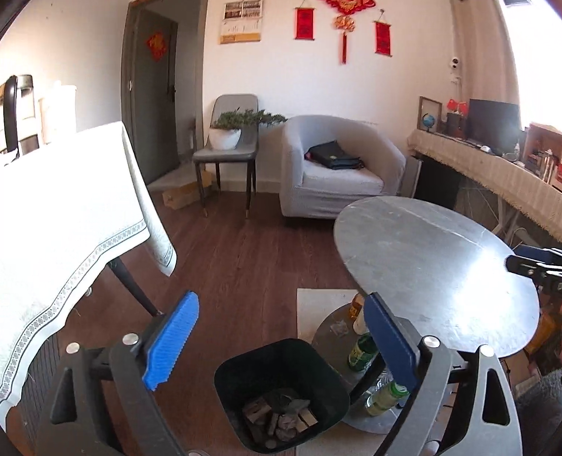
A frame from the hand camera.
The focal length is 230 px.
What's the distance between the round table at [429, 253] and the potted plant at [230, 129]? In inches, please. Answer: 51.2 inches
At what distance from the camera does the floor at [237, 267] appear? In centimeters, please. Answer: 106.4 centimeters
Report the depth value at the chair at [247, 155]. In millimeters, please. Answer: 1297 millimeters
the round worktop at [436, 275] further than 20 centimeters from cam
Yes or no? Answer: yes
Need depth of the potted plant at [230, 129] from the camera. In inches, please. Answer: 51.1 inches
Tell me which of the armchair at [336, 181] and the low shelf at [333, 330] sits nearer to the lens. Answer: the low shelf
